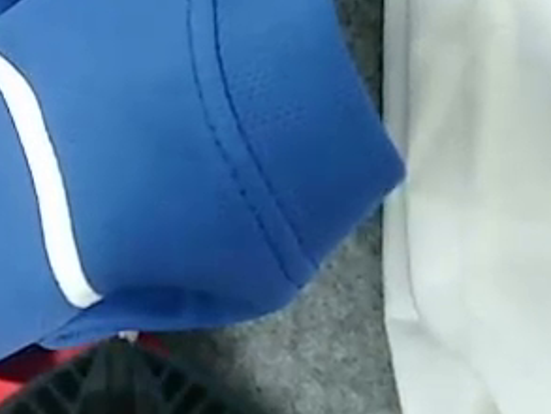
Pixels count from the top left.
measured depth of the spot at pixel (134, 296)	5.4in
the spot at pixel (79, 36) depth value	5.6in
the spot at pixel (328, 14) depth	5.3in
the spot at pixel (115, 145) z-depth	5.2in
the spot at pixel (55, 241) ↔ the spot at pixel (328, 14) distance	2.2in
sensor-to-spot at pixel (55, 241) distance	5.2in
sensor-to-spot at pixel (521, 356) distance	6.8in
